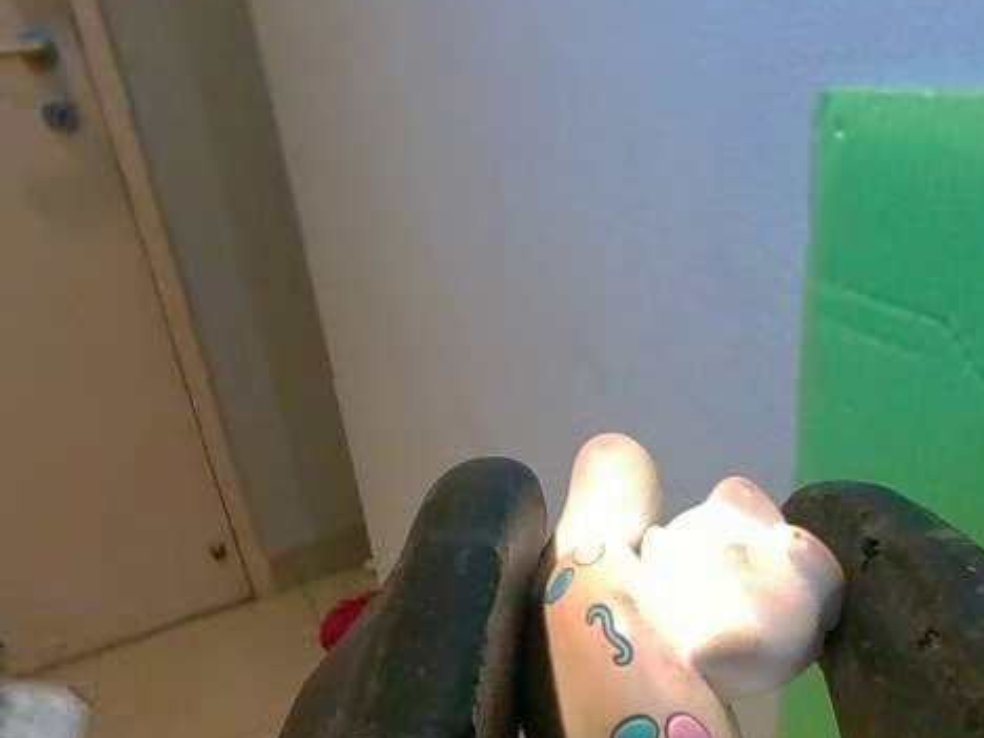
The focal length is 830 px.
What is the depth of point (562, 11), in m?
0.27
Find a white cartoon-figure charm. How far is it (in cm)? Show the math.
Pixel: (692, 615)
Opposite edges: (550, 679), (817, 649)
Span in the image = sqrt((817 - 550)**2 + (679 - 649)**2) = 269 px
True span ~ 2.7 cm
Distance = focal length * true span / span in the image = 830 * 2.7 / 269 = 8.3 cm
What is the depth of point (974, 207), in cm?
15.5
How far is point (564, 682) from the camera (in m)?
0.08
